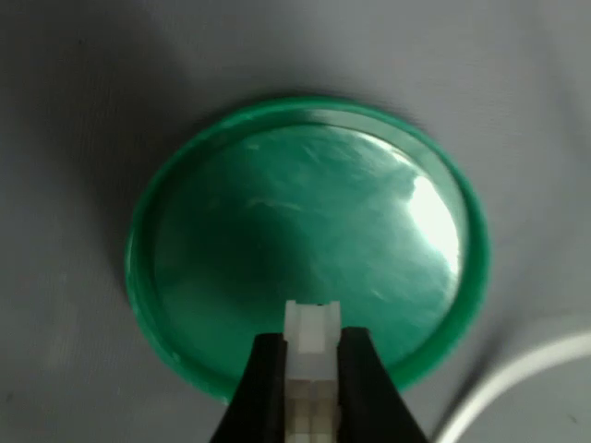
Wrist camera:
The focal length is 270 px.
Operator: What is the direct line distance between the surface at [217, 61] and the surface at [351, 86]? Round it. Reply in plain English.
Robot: I'd say 0.08 m.
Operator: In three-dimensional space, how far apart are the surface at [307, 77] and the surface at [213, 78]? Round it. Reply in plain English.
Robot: Around 0.05 m.
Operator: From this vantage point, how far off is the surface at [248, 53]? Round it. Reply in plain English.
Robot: Somewhere near 0.11 m.
